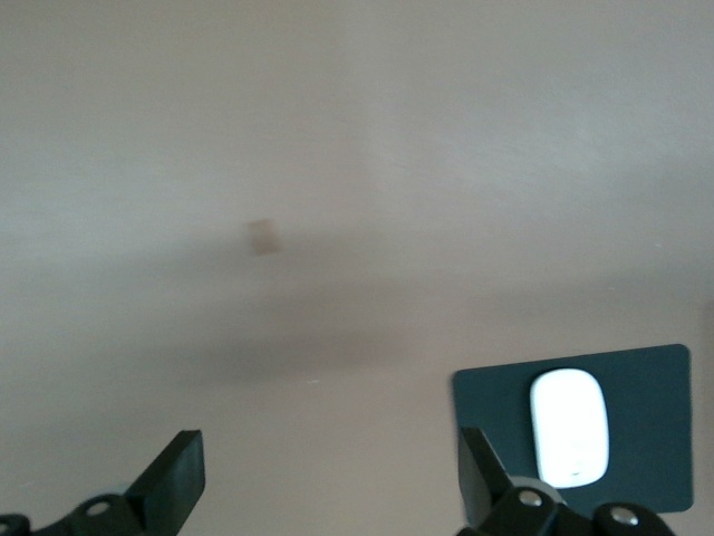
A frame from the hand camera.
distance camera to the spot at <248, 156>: 36 cm
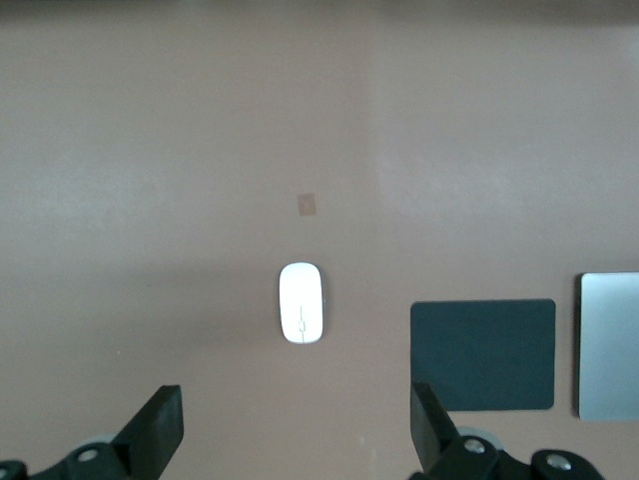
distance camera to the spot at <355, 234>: 54 cm
